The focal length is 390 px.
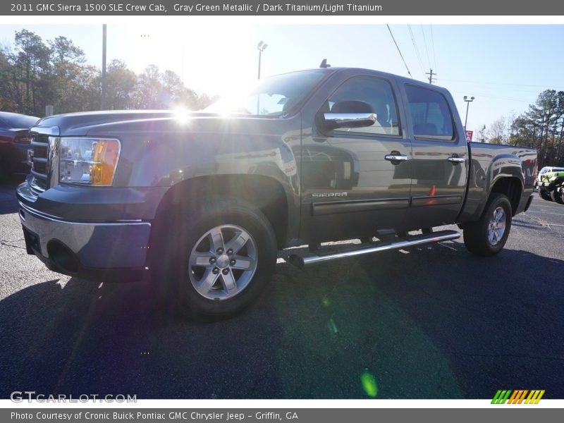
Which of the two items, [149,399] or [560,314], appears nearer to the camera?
[149,399]

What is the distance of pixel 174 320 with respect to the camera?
111 inches

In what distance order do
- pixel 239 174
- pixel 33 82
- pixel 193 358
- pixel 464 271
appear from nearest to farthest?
pixel 193 358 → pixel 239 174 → pixel 464 271 → pixel 33 82

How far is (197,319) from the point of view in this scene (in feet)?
9.09

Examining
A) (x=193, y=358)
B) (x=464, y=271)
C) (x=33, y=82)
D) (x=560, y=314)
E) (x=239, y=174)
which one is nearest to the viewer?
(x=193, y=358)

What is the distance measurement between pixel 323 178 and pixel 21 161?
7.23 m

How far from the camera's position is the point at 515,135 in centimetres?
7506

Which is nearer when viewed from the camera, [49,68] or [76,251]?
[76,251]

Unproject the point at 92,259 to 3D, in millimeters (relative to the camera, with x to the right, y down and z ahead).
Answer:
(-1169, 298, 2436)

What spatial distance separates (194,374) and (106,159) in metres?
1.38

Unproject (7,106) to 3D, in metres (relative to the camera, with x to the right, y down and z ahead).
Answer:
(-38.83, -14.81, 55.78)

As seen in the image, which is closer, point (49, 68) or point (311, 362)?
point (311, 362)

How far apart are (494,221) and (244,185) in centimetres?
400

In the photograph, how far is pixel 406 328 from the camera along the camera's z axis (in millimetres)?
2953

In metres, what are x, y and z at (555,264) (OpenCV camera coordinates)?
(3.57, 0.69, 5.15)

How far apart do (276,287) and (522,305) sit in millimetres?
2245

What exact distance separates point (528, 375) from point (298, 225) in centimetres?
181

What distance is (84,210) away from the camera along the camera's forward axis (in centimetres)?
239

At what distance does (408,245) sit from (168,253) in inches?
98.9

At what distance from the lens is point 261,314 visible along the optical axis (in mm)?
3055

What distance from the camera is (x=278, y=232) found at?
323cm

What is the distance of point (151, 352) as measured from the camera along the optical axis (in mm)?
2410

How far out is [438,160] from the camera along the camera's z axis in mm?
4203
